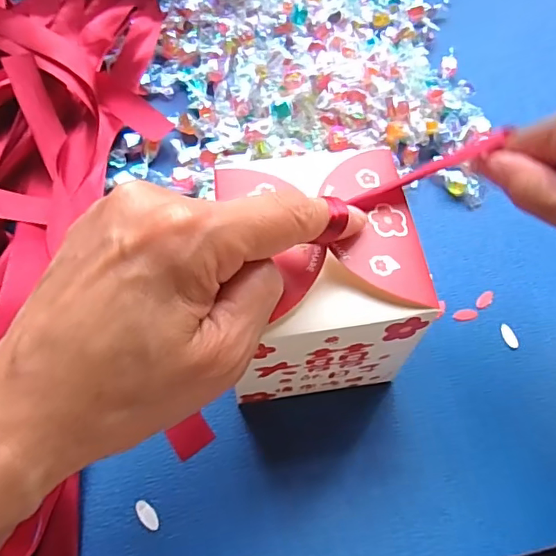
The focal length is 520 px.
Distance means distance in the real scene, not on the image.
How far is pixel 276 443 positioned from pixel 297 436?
0.011 metres

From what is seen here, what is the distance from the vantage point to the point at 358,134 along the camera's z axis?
30.4 cm

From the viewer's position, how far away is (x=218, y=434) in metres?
0.253

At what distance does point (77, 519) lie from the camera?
227 millimetres

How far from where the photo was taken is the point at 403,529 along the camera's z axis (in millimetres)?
233

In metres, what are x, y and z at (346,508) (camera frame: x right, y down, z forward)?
(0.030, 0.100, 0.238)

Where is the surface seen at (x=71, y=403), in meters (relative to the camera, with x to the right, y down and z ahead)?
(-0.055, 0.033, 0.142)

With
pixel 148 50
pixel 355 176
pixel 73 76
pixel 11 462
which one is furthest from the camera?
pixel 148 50

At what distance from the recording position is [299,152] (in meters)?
0.298

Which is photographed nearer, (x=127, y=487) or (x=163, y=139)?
(x=127, y=487)

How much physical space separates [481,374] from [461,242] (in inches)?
3.11

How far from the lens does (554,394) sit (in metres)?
0.269

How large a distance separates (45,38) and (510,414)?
34.3 centimetres

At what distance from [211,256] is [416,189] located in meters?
0.214

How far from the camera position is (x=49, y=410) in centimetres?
14.3

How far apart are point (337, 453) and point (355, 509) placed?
0.025 meters

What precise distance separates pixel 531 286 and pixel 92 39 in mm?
328

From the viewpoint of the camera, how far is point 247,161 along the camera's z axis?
0.983 ft

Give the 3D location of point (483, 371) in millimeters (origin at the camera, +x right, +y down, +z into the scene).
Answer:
(107, 48, 275)

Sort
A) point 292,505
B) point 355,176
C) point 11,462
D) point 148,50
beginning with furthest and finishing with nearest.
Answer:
point 148,50, point 292,505, point 355,176, point 11,462

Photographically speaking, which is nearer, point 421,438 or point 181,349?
point 181,349

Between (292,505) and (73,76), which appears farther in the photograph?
(73,76)

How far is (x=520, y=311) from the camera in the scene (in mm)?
292
